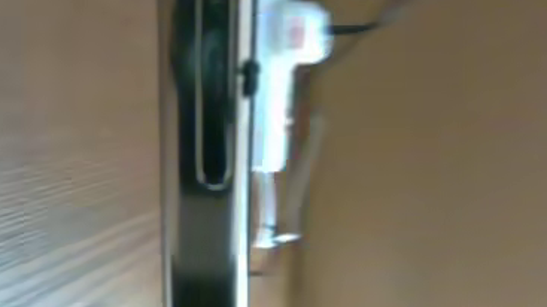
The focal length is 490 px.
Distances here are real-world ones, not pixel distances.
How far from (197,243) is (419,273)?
792mm

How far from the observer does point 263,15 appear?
43.5cm

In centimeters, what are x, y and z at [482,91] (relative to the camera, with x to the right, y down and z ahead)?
(29.9, -8.8, 75.1)

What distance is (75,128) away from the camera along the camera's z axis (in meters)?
0.198

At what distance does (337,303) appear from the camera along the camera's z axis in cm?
84.1

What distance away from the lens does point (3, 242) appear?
0.159 metres

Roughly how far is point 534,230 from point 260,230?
0.462m

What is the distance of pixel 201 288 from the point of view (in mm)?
64

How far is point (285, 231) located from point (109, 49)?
0.487 meters

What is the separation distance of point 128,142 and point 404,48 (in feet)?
2.007

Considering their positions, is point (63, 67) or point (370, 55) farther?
point (370, 55)

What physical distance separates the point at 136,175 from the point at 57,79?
0.261 ft

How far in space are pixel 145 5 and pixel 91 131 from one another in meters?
0.080

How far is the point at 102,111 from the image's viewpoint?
217mm

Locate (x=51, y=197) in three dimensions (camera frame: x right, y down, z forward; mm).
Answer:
(-89, 17, 184)

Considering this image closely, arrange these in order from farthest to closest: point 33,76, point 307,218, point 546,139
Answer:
point 307,218
point 546,139
point 33,76

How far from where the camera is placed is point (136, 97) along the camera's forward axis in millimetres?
248

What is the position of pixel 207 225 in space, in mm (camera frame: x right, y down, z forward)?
(-9, 10, 64)

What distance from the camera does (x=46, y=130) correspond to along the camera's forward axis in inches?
7.08

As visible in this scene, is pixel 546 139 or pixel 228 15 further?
pixel 546 139

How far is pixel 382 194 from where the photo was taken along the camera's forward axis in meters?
0.798

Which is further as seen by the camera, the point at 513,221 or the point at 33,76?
the point at 513,221

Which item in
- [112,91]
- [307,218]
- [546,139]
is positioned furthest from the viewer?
[307,218]
